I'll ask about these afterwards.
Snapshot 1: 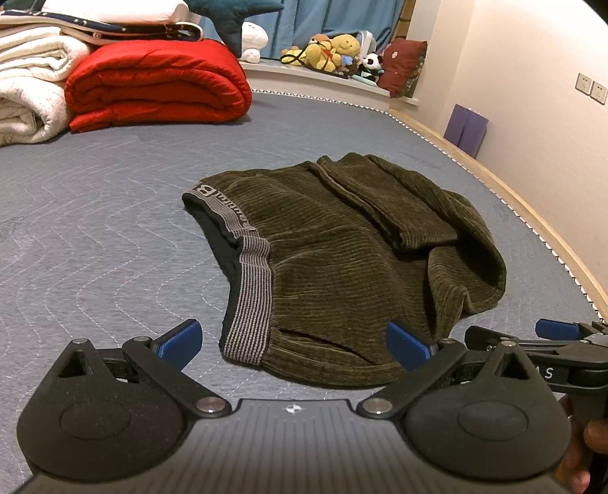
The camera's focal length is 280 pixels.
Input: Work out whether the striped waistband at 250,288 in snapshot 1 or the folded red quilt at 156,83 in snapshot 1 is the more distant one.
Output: The folded red quilt
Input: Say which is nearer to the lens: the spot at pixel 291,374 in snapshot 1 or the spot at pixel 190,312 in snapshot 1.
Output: The spot at pixel 291,374 in snapshot 1
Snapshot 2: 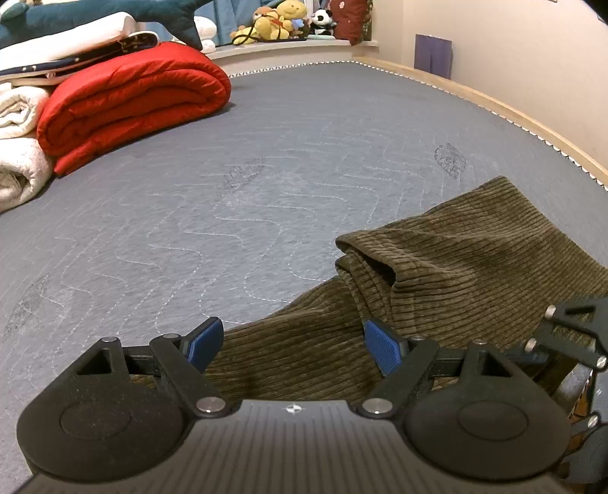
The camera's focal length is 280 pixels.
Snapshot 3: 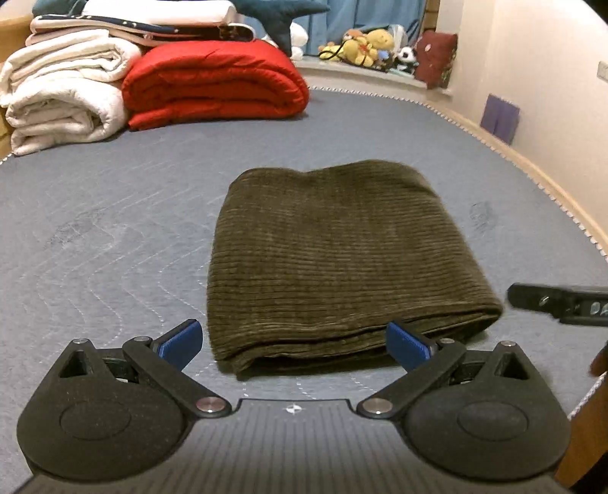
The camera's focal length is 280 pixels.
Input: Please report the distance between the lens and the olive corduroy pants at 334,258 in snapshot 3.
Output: 0.300m
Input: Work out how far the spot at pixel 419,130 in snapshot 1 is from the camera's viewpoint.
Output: 1.176m
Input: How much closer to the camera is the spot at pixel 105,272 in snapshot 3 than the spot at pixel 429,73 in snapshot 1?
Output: 0.887m
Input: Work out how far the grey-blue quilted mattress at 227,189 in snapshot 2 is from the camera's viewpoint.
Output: 0.437m
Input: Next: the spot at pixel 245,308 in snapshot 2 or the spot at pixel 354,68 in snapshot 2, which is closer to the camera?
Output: The spot at pixel 245,308 in snapshot 2
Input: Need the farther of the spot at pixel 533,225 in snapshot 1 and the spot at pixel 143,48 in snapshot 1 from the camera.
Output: The spot at pixel 533,225 in snapshot 1
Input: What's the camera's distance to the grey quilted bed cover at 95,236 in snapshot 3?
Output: 0.377m
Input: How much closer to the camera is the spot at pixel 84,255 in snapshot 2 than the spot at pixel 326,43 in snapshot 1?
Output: 0.884m
